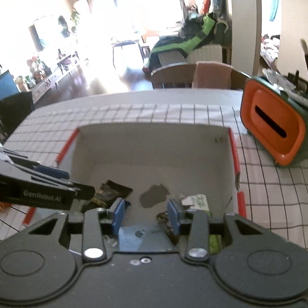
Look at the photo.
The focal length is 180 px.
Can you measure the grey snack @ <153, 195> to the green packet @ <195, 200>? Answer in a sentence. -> Measured in 3D, the distance from the grey snack @ <153, 195> to the green packet @ <195, 200> is 79 millimetres.
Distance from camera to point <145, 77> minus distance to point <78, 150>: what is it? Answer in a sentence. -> Relative to the camera, point <145, 77> is deeper than point <78, 150> by 2313 millimetres.
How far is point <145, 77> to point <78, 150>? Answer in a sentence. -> A string stretched from point <145, 77> to point <78, 150> would measure 2616 millimetres.
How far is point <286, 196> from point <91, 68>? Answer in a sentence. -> The real-world distance between point <286, 196> and point <91, 68> is approximately 4081 millimetres.
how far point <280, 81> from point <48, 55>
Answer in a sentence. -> Taking depth into account, point <280, 81> and point <48, 55> are 3910 millimetres apart.
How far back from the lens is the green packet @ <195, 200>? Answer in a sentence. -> From where the picture was taken, the green packet @ <195, 200> is about 280 millimetres away.
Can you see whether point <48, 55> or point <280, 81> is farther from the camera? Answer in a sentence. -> Of point <48, 55> and point <280, 81>, the more remote from the camera is point <48, 55>.
